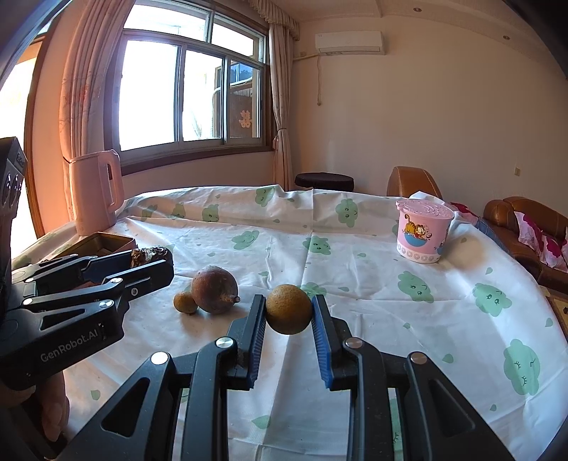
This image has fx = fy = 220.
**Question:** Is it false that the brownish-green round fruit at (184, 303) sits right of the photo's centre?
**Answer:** yes

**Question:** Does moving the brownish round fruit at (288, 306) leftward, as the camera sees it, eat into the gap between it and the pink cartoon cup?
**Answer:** no

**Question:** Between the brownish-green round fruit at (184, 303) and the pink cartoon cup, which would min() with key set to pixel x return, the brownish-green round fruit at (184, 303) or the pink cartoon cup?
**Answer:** the brownish-green round fruit

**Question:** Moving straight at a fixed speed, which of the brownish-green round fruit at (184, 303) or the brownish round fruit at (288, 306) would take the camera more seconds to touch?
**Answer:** the brownish-green round fruit

